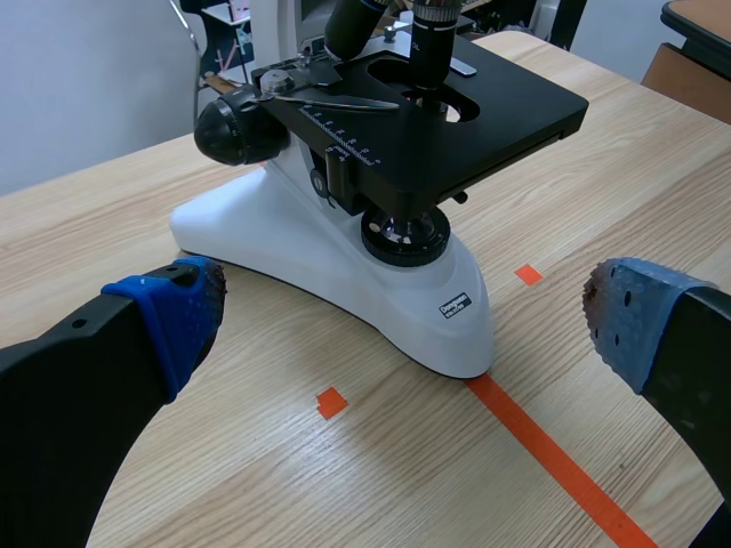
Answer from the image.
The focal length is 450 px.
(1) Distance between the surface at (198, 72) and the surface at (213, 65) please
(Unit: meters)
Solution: The straight-line distance between the surface at (198, 72) and the surface at (213, 65) is 0.045 meters.
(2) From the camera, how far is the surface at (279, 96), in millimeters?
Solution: Along the camera's viewing axis, the surface at (279, 96) is 252 millimeters out.
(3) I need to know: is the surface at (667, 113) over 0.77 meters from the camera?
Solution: no
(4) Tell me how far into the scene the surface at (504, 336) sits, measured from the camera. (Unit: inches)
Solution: From the viewpoint of this photo, the surface at (504, 336) is 14.4 inches away.
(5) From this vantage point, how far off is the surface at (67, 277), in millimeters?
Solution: The distance between the lens and the surface at (67, 277) is 393 millimeters.
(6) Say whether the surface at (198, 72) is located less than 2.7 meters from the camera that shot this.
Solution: yes
